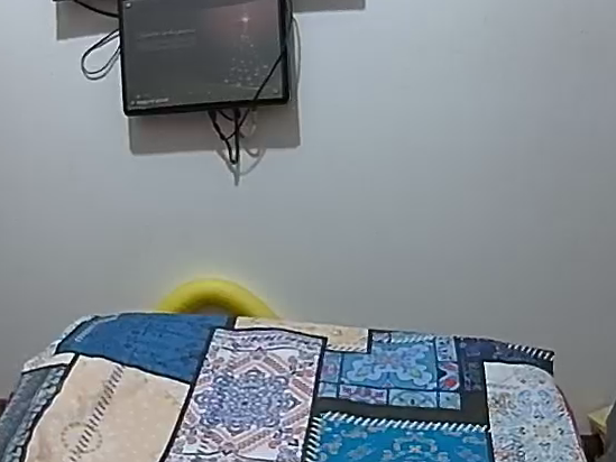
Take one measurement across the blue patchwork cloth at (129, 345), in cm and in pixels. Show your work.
Actual size ~ 22.1 cm
Edges: (58, 344), (206, 347)
Apparent size = sqrt((206 - 58)**2 + (347 - 344)**2) = 148 px
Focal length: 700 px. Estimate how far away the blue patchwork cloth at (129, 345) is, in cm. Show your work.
Distance from the camera = focal length * actual size / apparent size = 700 * 22.1 / 148 = 104.5 cm
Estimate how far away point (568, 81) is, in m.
1.52
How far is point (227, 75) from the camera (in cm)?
151.7
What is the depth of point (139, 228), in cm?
171.0
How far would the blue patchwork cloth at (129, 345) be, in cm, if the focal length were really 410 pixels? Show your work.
Distance from the camera = focal length * actual size / apparent size = 410 * 22.1 / 148 = 61.2 cm
